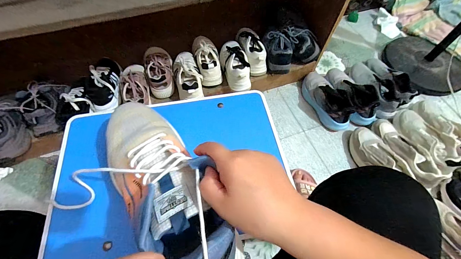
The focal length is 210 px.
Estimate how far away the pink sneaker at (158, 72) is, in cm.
81.3
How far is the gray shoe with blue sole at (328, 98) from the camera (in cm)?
88.7
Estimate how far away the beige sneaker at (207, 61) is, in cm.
82.6
